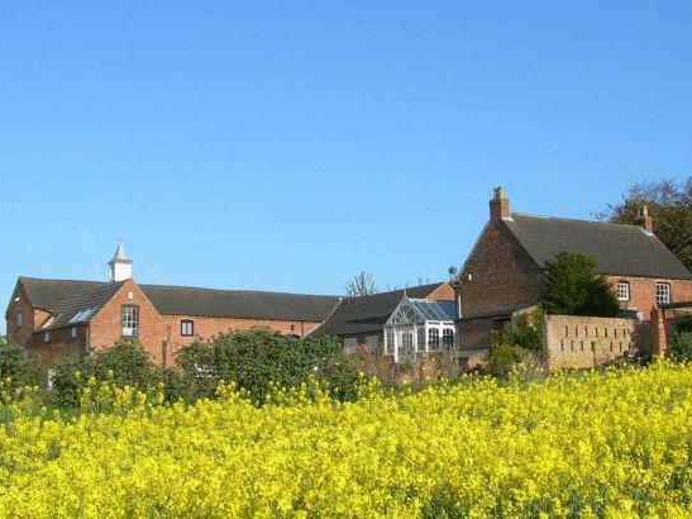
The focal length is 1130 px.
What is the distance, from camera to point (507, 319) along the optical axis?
1977 inches

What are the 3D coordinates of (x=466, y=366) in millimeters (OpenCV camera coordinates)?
(4321, 3843, 40505)

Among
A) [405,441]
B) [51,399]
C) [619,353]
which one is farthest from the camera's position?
[619,353]

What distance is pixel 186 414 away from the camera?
54.7 ft

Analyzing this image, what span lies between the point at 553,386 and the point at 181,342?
1905 inches

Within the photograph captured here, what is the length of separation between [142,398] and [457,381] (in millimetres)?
8363

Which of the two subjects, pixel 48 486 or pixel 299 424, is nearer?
pixel 48 486

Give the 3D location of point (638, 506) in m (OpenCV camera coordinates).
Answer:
(2.39, 2.03, 9.20)

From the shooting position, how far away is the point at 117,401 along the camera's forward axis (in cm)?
1881

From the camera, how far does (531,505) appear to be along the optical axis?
8922 mm

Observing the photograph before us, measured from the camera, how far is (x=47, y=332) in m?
64.3

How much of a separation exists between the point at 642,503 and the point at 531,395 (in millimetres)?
7611

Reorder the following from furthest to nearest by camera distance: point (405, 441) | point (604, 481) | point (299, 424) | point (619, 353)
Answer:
point (619, 353), point (299, 424), point (405, 441), point (604, 481)

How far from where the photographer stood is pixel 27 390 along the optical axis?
2169 centimetres

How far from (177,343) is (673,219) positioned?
28.6 meters

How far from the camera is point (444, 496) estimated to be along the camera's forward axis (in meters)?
9.32

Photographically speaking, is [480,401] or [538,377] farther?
[538,377]

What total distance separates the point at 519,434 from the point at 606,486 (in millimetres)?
2341

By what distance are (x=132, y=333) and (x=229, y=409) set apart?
43183 mm

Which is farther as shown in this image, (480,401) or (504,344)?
(504,344)

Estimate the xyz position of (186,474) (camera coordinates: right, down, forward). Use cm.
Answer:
(-141, 190, 1004)

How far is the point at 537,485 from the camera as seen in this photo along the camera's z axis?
8.84m

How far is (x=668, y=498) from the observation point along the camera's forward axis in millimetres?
9355
